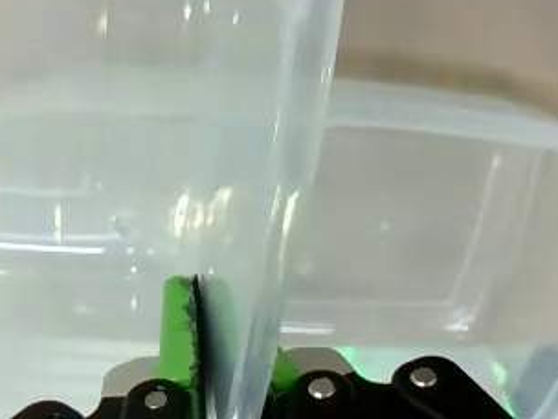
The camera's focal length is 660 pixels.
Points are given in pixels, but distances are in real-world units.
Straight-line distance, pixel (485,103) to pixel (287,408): 29.1 centimeters.
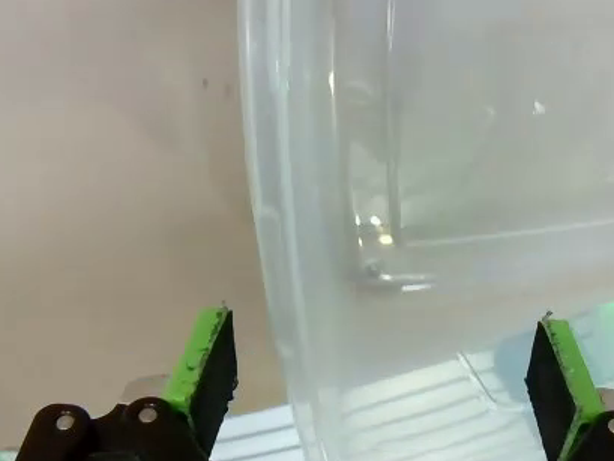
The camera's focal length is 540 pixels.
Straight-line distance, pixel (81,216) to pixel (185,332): 6.9 centimeters.
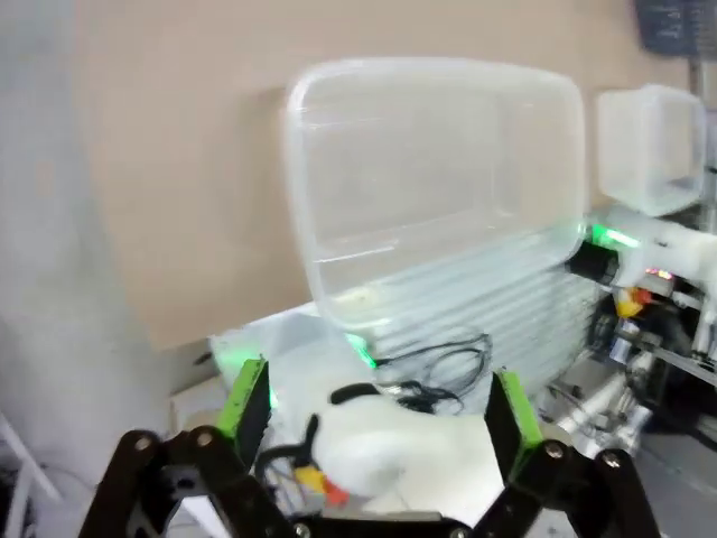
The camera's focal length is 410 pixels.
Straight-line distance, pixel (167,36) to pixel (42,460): 165.3 centimeters.
